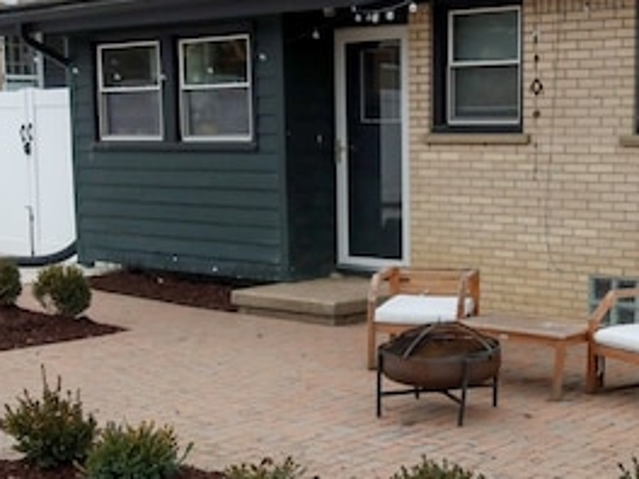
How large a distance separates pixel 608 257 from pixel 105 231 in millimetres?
6009

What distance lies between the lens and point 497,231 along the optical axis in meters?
8.83

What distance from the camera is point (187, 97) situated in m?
11.2

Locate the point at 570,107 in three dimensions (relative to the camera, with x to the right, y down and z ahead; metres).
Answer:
(1.88, -0.99, 8.27)

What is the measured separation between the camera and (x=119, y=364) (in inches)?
310

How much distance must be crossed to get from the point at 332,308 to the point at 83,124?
179 inches

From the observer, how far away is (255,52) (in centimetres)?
1038

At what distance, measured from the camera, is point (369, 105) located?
1024 centimetres

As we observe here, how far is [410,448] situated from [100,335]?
13.7 ft

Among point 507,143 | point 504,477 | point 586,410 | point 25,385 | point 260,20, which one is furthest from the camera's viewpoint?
point 260,20

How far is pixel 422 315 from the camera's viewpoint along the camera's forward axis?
7060mm

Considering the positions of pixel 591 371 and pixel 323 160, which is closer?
pixel 591 371

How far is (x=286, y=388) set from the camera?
690 cm

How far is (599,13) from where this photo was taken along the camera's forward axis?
807 centimetres

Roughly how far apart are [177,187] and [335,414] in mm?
5486

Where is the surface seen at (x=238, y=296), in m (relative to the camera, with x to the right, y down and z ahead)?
(-0.69, 0.50, 9.85)

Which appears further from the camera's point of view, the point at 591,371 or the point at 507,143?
the point at 507,143

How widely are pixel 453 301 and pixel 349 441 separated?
2.05 m

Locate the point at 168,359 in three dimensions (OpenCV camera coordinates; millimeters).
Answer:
(-1043, 839, 7972)

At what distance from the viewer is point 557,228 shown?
8.40 meters

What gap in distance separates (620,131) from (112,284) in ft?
18.8

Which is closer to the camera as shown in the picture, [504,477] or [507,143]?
[504,477]

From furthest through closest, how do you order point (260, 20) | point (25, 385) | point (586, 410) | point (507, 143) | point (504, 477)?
point (260, 20), point (507, 143), point (25, 385), point (586, 410), point (504, 477)
